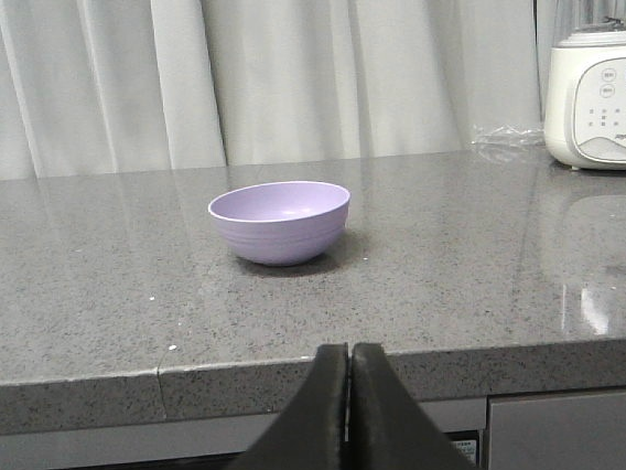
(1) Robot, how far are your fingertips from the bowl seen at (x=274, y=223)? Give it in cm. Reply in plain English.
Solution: The Euclidean distance from the gripper fingertips to the bowl seen at (x=274, y=223) is 35.1cm.
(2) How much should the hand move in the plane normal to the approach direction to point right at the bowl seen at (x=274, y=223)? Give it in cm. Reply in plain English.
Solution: To center the bowl seen at (x=274, y=223) on the tool axis, the gripper moves 6.0cm left and 7.4cm down.
